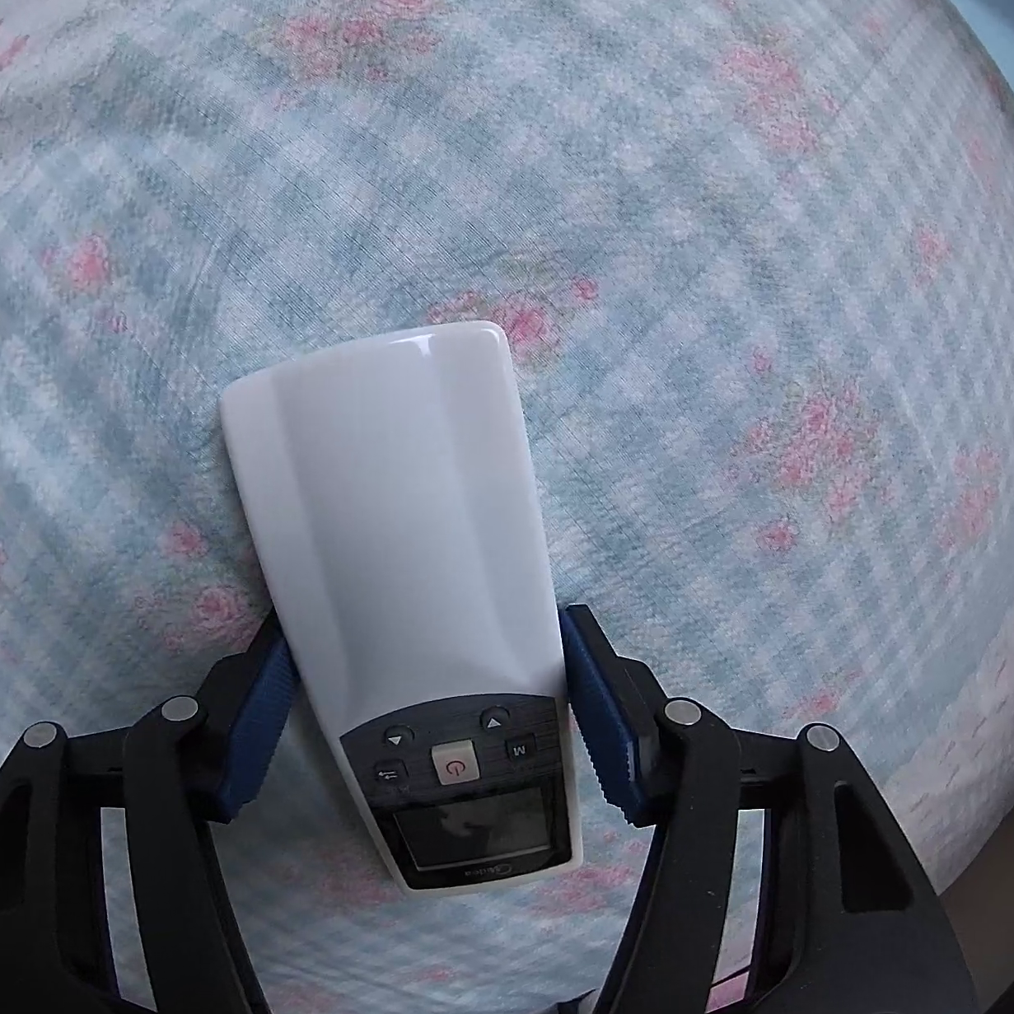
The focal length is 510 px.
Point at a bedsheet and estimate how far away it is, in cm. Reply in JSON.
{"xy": [763, 227], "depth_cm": 8.3}
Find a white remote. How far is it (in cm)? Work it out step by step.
Pixel: (400, 573)
Edge pixels: (287, 641), (553, 588)
Size in pixels = √((553 − 287)² + (641 − 588)²) = 271 px
True size ≈ 4.8 cm
Depth = focal length × true size ÷ size in pixels = 510 × 4.8 ÷ 271 = 9.0 cm
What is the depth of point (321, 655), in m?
0.085
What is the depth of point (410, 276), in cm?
8.5
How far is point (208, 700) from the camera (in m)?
0.069
